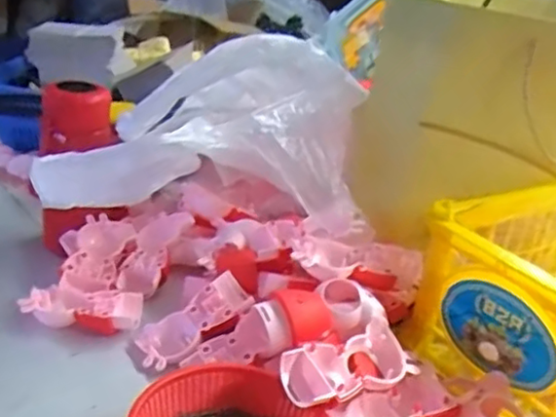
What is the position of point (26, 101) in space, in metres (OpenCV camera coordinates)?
(-0.350, -0.149, 0.901)

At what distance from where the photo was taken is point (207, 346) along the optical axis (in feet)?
1.76

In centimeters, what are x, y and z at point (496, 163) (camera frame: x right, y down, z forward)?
(20.8, -4.3, 64.1)

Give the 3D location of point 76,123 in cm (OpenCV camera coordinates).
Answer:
(-20.2, -8.5, 64.9)

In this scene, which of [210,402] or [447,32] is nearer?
[210,402]

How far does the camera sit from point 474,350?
0.55m

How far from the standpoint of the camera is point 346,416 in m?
0.48

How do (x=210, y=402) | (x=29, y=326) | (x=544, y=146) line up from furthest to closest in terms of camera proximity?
(x=544, y=146) → (x=29, y=326) → (x=210, y=402)

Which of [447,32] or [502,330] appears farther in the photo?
[447,32]

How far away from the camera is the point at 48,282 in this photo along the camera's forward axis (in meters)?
0.62

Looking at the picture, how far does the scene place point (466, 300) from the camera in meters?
0.55

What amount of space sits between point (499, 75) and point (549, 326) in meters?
0.23

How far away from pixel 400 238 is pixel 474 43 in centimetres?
19.8

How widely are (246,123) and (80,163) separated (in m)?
0.15

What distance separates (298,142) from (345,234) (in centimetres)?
9.5

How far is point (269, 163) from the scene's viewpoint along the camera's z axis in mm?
607

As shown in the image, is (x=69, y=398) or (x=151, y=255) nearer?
(x=69, y=398)

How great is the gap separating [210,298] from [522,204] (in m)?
0.31

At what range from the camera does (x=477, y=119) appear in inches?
24.45

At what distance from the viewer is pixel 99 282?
626mm

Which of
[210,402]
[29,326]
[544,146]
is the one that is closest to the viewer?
[210,402]

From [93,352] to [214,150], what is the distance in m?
0.21

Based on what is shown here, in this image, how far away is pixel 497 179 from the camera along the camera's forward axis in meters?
0.65
